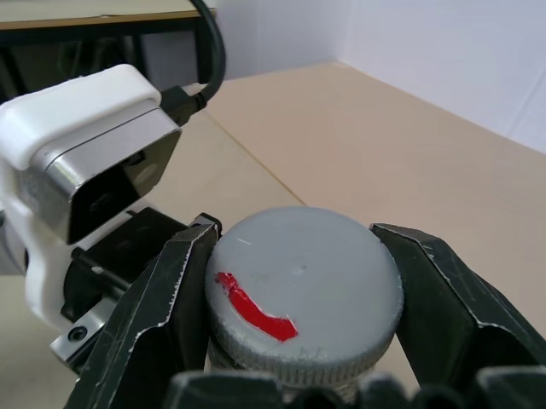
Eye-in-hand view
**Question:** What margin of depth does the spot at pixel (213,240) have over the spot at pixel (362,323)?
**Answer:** 24 millimetres

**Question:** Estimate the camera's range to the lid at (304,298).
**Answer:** 74 millimetres

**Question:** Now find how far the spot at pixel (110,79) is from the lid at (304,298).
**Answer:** 85 millimetres

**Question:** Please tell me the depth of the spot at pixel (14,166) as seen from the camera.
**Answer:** 89 millimetres

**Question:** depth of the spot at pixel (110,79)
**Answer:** 101 millimetres

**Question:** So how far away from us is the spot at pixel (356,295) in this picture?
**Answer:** 76 millimetres

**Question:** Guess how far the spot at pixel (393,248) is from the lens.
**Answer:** 88 millimetres

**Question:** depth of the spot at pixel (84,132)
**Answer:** 92 millimetres

